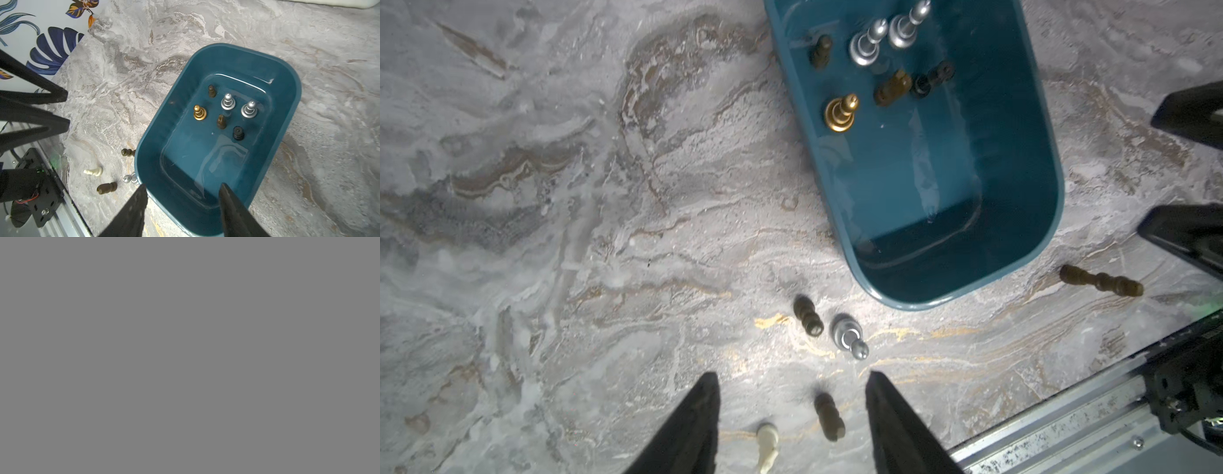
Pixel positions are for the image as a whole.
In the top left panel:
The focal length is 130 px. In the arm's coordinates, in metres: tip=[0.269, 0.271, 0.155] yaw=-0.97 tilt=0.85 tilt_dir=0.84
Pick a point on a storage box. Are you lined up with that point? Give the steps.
Storage box: at (236, 59)
Spot straight below the gripper: (207, 177)
Gap right in the image: about 0.064 m
Gap up in the image: about 0.174 m
Image right, in the arm's axes = (cos(yaw), sin(yaw)) = (cos(-0.97), sin(-0.97)) = (0.565, -0.825)
Image up, in the arm's axes = (-sin(yaw), cos(yaw)) = (0.825, 0.565)
Move = gap right * image right + gap up * image up = 0.064 * (0.565, -0.825) + 0.174 * (0.825, 0.565) = (0.180, 0.046) m
Target = tip + move = (0.269, 0.271) + (0.180, 0.046) = (0.449, 0.317) m
Length of the move = sqrt(0.180^2 + 0.046^2) = 0.186 m
Lined up (within 0.02 m)? 0.186 >= 0.02, so no
